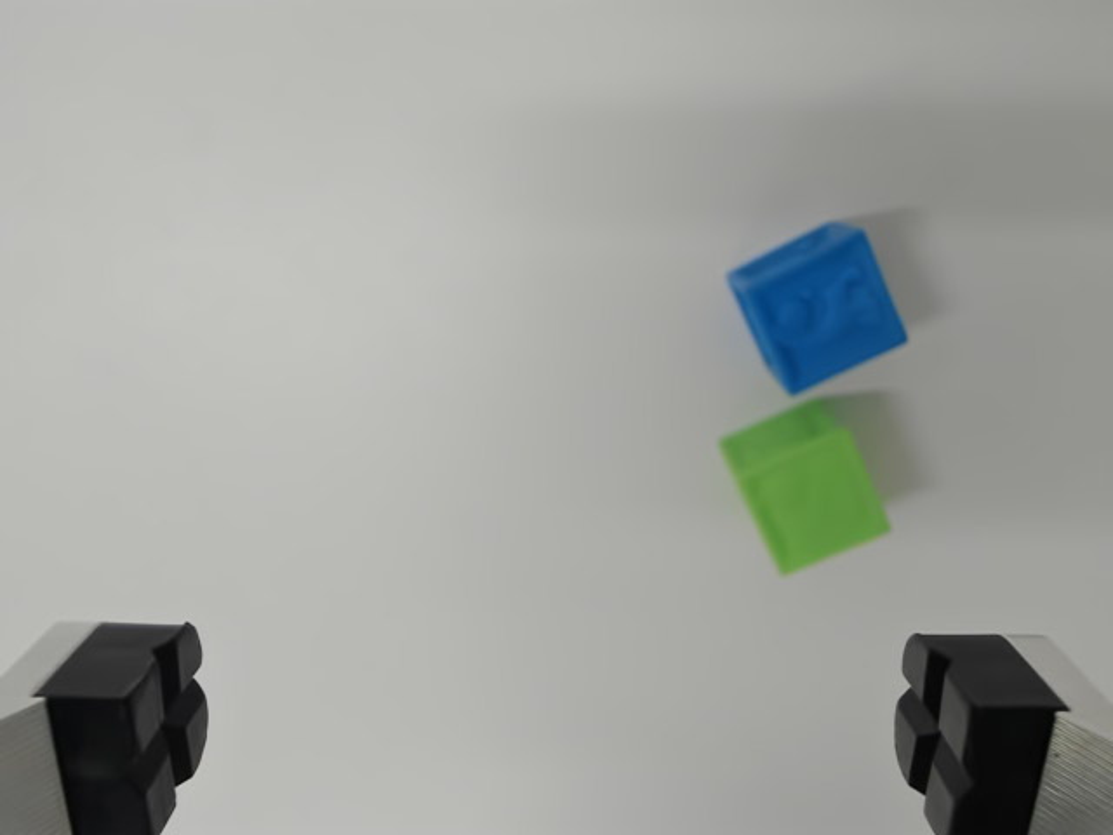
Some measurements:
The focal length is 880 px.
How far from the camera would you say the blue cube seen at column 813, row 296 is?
14.9 in
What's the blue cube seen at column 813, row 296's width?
2.2 in
